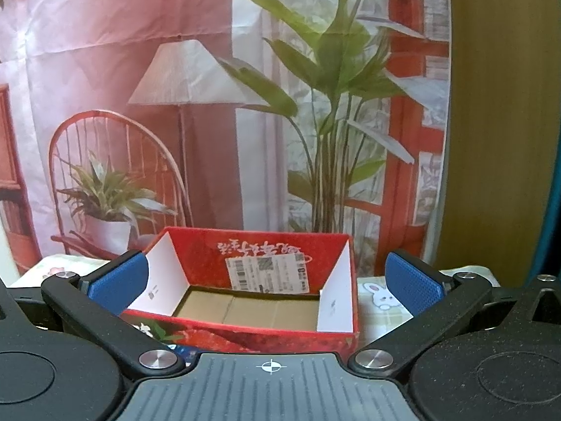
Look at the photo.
I'm curious how long the white shipping label is.
A. 5 in
B. 9 in
C. 2 in
D. 3 in
A
Give me the range from the camera to the white shipping label.
A. 65 in
B. 39 in
C. 23 in
C
